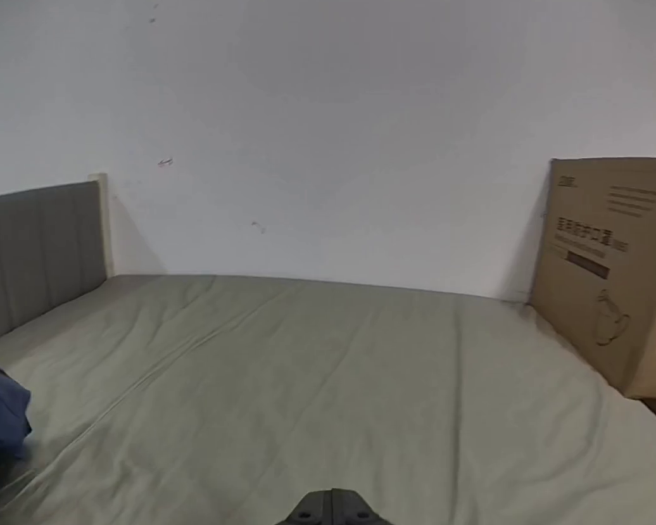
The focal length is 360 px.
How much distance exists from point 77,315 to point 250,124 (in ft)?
2.473

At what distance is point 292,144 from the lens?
1.096m

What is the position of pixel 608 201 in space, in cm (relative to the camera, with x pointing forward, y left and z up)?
(71.2, -67.5, 19.2)

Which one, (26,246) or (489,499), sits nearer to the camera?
(489,499)

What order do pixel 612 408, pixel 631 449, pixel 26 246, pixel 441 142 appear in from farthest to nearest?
1. pixel 441 142
2. pixel 26 246
3. pixel 612 408
4. pixel 631 449

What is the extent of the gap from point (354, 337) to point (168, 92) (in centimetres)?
101.6

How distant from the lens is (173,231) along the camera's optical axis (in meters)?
1.184

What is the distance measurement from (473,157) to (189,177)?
90.7 cm

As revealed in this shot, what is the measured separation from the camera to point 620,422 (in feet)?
1.471

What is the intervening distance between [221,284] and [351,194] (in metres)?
0.482

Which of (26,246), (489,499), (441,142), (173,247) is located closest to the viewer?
(489,499)

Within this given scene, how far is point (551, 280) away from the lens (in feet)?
3.180

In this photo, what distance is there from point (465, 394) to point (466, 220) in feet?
2.282

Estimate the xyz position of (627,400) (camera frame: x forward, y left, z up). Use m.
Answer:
(0.520, -0.609, -0.236)

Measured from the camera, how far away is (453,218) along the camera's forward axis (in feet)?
3.601

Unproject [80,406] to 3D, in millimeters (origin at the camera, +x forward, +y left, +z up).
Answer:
(435, 384, -198)

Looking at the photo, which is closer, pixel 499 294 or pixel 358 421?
pixel 358 421

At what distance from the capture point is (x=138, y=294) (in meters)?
0.979

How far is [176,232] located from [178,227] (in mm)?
22

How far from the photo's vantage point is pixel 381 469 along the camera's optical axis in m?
0.367

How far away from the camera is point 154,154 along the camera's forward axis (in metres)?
1.132

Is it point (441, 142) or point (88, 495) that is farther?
point (441, 142)

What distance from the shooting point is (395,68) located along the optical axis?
1016mm
